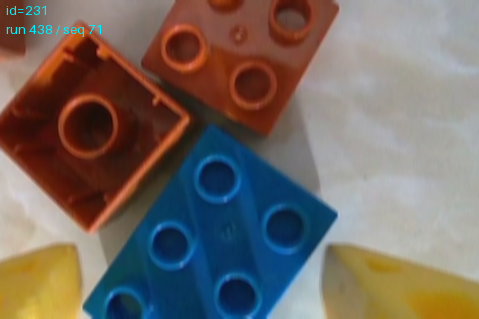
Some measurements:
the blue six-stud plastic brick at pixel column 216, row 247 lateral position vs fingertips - 0.3 centimeters to the right
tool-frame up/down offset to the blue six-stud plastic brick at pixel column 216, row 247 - 0.7 centimeters up
